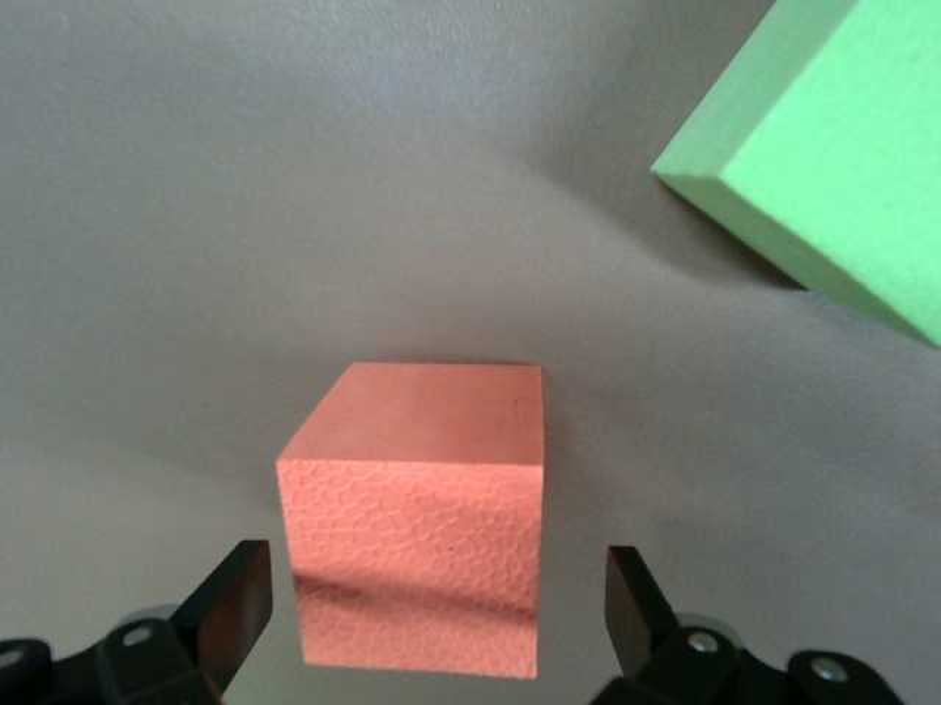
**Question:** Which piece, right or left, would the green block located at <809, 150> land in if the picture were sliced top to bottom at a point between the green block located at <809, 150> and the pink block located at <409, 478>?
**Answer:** Right.

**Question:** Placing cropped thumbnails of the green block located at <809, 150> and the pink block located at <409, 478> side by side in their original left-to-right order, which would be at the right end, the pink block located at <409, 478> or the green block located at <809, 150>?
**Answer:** The green block.

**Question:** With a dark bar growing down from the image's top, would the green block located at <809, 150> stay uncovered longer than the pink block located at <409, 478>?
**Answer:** No.

